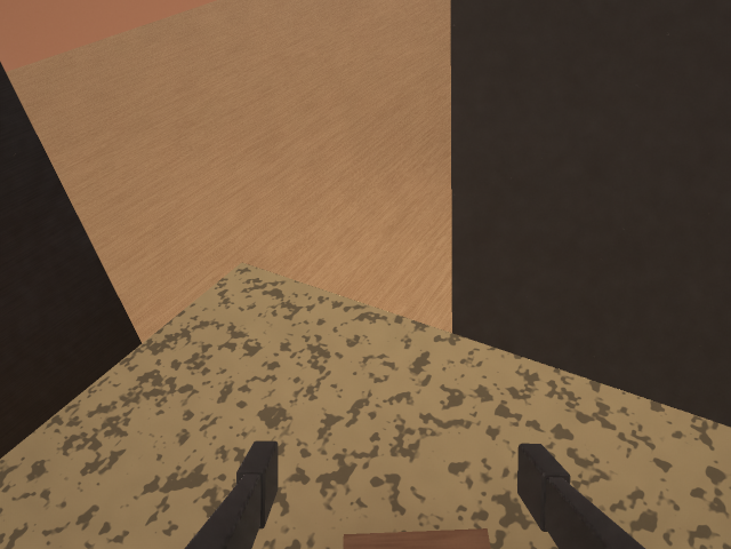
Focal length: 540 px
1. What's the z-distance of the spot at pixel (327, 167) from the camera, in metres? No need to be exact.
2.15
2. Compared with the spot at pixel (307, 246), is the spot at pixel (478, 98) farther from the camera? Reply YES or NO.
NO.
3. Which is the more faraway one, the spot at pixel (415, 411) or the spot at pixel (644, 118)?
spot at pixel (644, 118)
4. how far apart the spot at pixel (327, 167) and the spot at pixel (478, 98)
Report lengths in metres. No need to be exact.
1.65
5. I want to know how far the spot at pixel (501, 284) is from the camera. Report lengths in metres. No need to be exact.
0.65
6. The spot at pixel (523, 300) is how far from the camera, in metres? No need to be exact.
0.65
